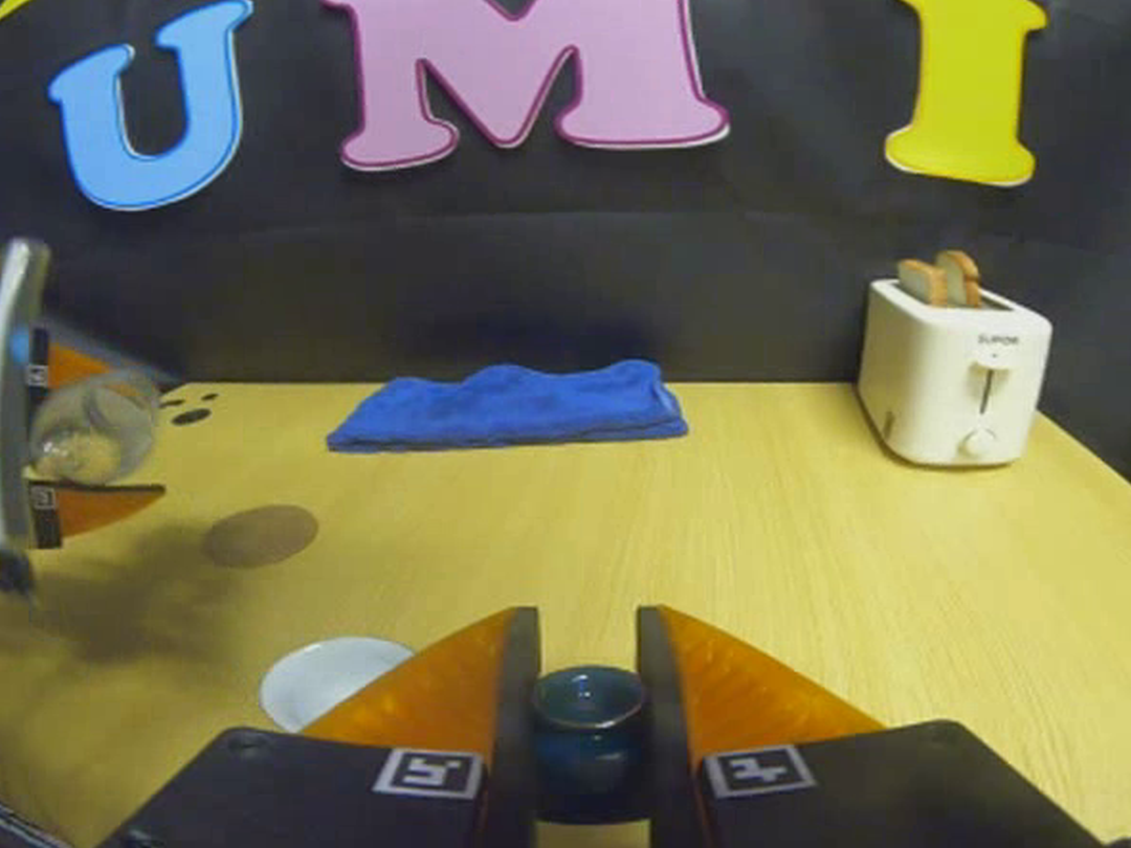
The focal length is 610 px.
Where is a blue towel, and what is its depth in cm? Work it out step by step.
Position in the image: (508, 406)
Endpoints: (353, 412), (674, 398)
Apparent size = √((674 − 353)² + (412 − 398)²) = 321 px
Real size ≈ 34.2 cm
Distance = focal length × real size ÷ apparent size = 610 × 34.2 ÷ 321 = 65.0 cm
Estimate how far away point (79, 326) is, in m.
0.688
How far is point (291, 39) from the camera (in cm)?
48.8
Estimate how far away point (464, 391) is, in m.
0.669
